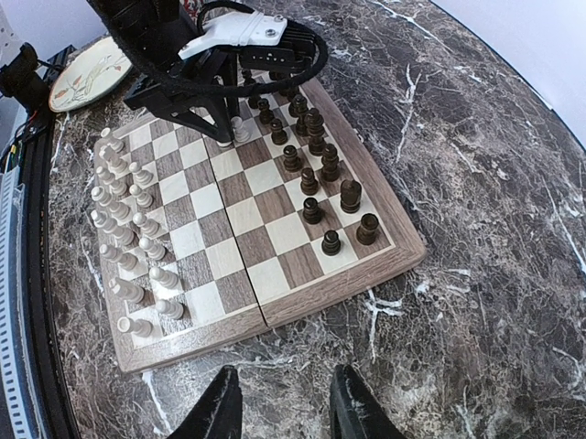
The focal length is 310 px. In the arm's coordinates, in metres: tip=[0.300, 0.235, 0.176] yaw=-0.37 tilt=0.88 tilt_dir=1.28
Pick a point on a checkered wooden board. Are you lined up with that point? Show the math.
Checkered wooden board: pixel (251, 264)
Where the gripper would land if it went straight down: (306, 365)
Gap right in the picture ≈ -0.044 m
Gap up in the picture ≈ 0.083 m
Picture right, in the arm's axes = (cos(yaw), sin(yaw)) = (cos(-0.37), sin(-0.37)) = (0.932, -0.362)
Picture up, in the arm's axes = (-sin(yaw), cos(yaw)) = (0.362, 0.932)
Move = gap right × picture right + gap up × picture up = -0.044 × (0.932, -0.362) + 0.083 × (0.362, 0.932) = (-0.011, 0.093) m
New position = tip + move = (0.300, 0.235) + (-0.011, 0.093) = (0.289, 0.328) m
Length of the move = √((-0.011)² + 0.093²) = 0.094 m
Lined up (within 0.02 m)? 0.094 ≥ 0.02, so no
